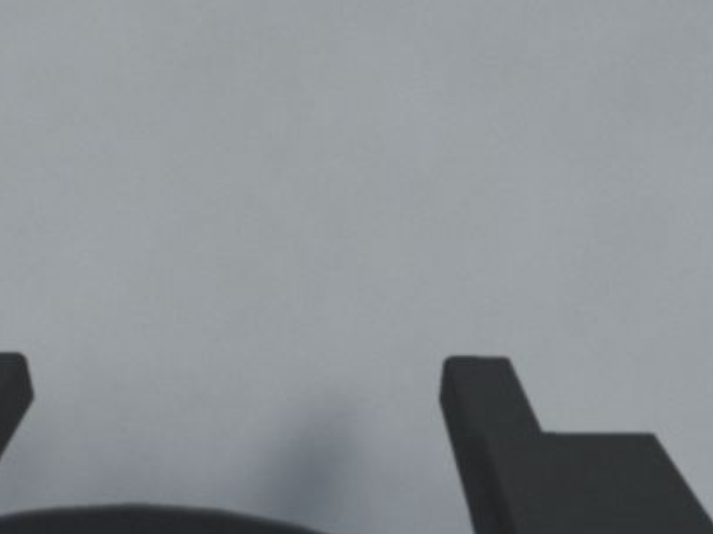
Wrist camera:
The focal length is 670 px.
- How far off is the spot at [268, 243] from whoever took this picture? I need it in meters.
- 0.129 m
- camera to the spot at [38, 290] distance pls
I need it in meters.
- 0.130 m
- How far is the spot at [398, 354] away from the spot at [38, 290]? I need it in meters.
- 0.075 m
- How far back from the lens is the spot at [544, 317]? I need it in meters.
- 0.143 m
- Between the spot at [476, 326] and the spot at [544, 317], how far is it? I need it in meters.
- 0.014 m
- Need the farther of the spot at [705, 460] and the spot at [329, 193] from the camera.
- The spot at [705, 460]
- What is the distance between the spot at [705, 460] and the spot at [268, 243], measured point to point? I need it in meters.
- 0.116 m
